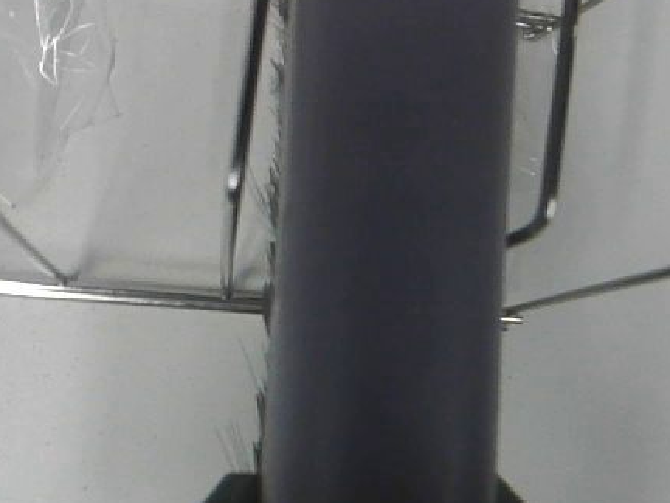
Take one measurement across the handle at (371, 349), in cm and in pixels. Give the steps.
Actual size ≈ 3.0 cm
Endpoints: (271, 345), (499, 355)
Size in the image = √((499 - 271)² + (355 - 345)²) = 228 px
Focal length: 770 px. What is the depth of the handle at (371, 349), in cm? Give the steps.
Depth = focal length · actual size / size in the image = 770 · 3.0 / 228 = 10.1 cm
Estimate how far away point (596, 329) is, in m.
0.221
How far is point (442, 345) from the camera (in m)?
0.098
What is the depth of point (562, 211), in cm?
22.1
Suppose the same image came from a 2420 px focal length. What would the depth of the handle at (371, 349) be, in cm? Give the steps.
Depth = focal length · actual size / size in the image = 2420 · 3.0 / 228 = 31.8 cm
